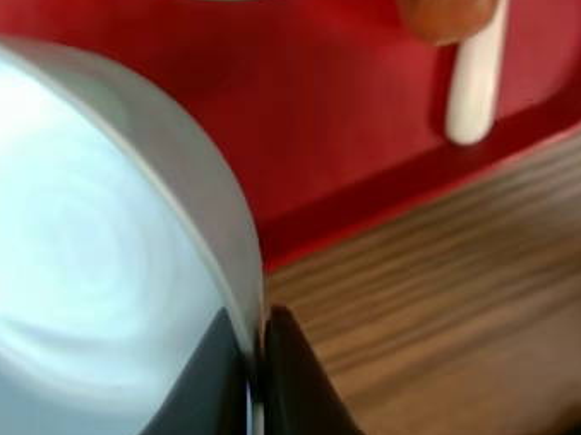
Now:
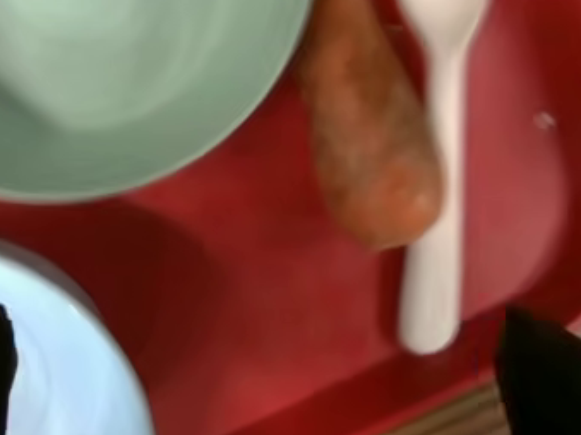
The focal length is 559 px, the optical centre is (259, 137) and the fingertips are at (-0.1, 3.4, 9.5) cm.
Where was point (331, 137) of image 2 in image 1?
out of view
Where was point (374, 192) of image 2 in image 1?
out of view
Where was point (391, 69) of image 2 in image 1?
out of view
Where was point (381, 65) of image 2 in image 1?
out of view
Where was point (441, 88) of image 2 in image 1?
out of view
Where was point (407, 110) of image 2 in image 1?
out of view
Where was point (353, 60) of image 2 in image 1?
out of view
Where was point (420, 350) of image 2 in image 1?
[461, 139]
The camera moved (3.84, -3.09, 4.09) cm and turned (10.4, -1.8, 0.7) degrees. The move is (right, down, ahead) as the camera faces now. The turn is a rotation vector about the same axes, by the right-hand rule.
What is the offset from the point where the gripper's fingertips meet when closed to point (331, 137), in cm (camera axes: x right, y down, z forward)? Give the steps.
Match in image 1: out of view, so can't triangulate
Depth ≈ 15.5 cm
Right of the camera = (x - centre x) × depth / focal length = (331 - 259) × 15.5 / 559 = 2.0 cm
Down from the camera = (y - centre y) × depth / focal length = (137 - 137) × 15.5 / 559 = 0.0 cm
From the fingertips = (right, down, depth) - fingertips = (2.0, 0.0, 15.5) - (-0.1, 3.4, 9.5) = (2.1, -3.4, 6.0) cm
Between the fingers? no
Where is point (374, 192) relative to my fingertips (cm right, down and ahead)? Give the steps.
Match in image 1: out of view, so can't triangulate
Depth ≈ 15.2 cm
Right of the camera = (x - centre x) × depth / focal length = (374 - 259) × 15.2 / 559 = 3.1 cm
Down from the camera = (y - centre y) × depth / focal length = (192 - 137) × 15.2 / 559 = 1.5 cm
From the fingertips = (right, down, depth) - fingertips = (3.1, 1.5, 15.2) - (-0.1, 3.4, 9.5) = (3.2, -1.9, 5.7) cm
Between the fingers? no
